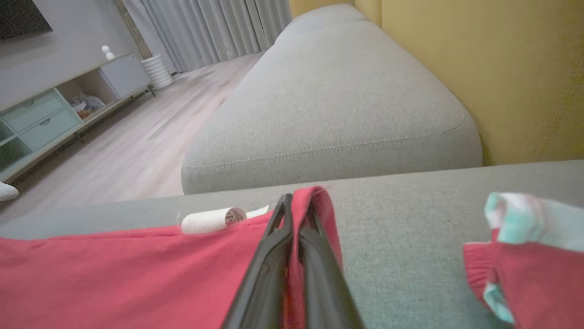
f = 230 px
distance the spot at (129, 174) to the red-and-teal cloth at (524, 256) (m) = 1.53
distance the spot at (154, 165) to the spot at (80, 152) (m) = 1.13
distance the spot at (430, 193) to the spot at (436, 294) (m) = 0.10
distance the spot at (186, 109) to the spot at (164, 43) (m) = 2.12
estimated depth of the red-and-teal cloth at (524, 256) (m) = 0.08
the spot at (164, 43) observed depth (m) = 3.16
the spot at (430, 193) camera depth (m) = 0.20
